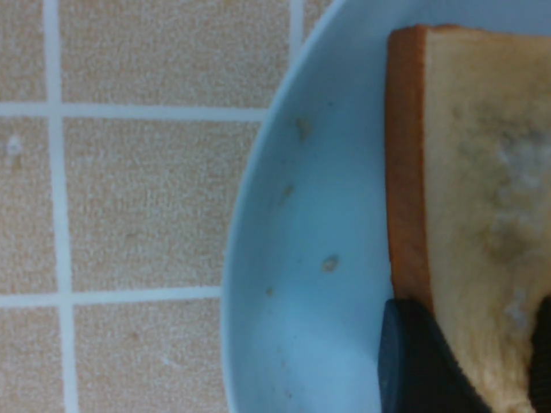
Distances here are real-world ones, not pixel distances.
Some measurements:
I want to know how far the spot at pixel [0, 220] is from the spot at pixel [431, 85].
0.088 meters
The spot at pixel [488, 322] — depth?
0.107 meters
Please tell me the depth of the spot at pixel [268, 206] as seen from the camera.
0.102 meters
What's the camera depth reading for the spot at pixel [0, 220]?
0.104 meters
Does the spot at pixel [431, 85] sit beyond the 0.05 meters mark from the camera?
yes
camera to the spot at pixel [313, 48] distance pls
0.100 meters
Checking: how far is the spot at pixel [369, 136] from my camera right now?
0.107 meters
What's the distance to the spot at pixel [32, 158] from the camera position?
0.103 meters
